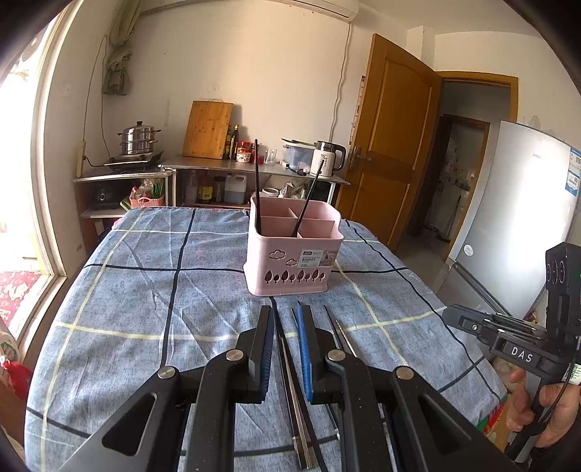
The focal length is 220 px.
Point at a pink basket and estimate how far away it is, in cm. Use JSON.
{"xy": [292, 260], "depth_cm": 35.3}
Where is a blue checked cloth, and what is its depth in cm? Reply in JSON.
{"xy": [145, 291], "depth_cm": 31.1}
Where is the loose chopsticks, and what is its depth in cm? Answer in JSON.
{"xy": [291, 367], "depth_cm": 25.8}
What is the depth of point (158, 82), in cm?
107.7
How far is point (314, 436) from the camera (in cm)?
18.0
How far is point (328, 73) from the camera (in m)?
1.34
